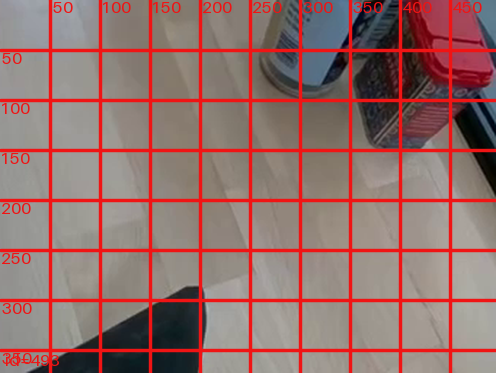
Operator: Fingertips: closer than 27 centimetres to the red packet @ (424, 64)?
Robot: yes
